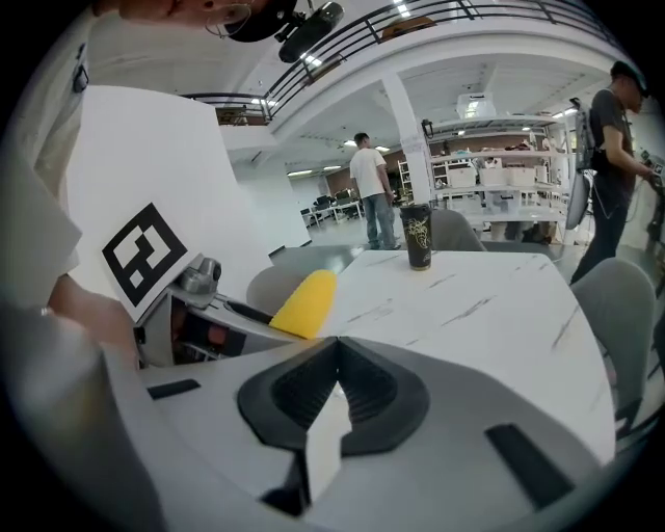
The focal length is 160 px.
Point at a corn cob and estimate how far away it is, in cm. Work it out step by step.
Pixel: (304, 303)
Endpoints: (292, 293), (327, 316)
Span in pixels = √((327 - 292)² + (316 - 293)²) = 42 px
Real span ≈ 4.0 cm
Distance = focal length × real span / span in pixels = 160 × 4.0 / 42 = 15.2 cm
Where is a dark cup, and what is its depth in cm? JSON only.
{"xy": [418, 248], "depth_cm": 40.9}
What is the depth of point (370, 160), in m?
1.783
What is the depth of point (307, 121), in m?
2.079
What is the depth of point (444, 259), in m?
0.450
